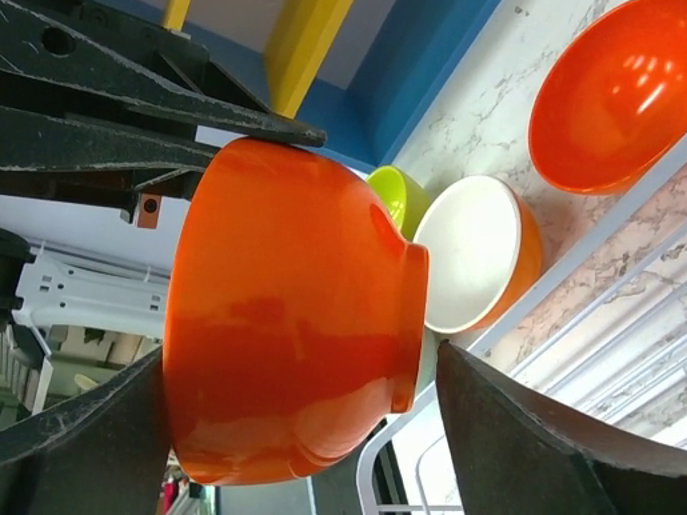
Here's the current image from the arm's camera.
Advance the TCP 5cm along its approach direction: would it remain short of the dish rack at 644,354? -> Yes
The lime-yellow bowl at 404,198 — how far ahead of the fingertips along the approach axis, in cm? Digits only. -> 27.1
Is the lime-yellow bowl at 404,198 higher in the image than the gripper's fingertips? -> Yes
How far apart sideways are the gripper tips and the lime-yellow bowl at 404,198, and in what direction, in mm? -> right: 82
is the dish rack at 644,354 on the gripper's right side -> Yes
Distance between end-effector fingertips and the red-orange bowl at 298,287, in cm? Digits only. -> 3.1
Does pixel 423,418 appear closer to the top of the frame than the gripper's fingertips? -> No
